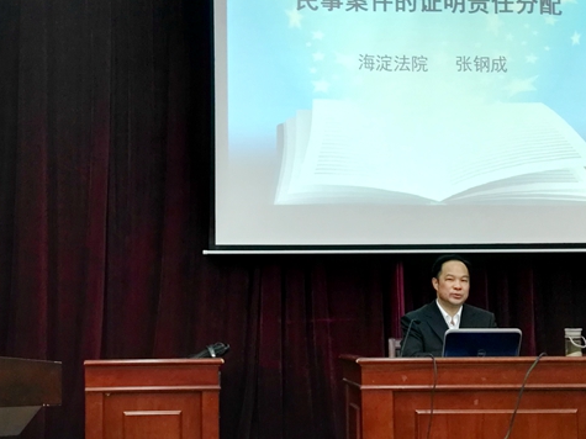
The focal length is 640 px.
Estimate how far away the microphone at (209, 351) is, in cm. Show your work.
Opposite edges: (189, 356), (224, 355)
True size across the line of sight: about 15.7 cm
Size in the image = sqrt((224 - 189)^2 + (356 - 355)^2) = 35 px
Distance from the camera = focal length * true size / size in the image = 640 * 15.7 / 35 = 287.1 cm
